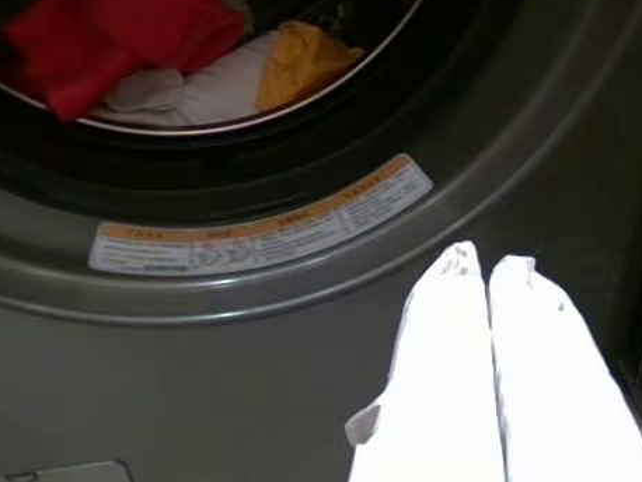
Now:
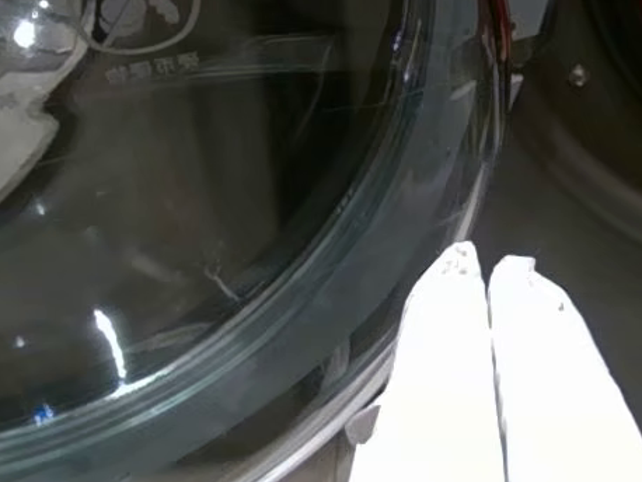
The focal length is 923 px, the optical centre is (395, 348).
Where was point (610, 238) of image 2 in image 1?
[3, 313]
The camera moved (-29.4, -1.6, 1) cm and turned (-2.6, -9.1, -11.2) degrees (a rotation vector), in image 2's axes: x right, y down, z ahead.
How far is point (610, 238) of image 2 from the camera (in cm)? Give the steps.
Same point in image 1: (3, 313)
Lens distortion: small
Corrected for the turn = (3, 313) rotated by (2.6, 9.1, 11.2) degrees = (182, 216)
Parallax in x = 182 - 610 = -428 px
Pixels from centre = 182 - 395 = -213 px
Depth = (focal length × move right - pixels from centre × move ahead) / parallax = (923 × (-29.4) - (-213) × 1) / (-428) = (-27136.2 - (-213)) / (-428) = -26923.2 / (-428) = 62.9 cm
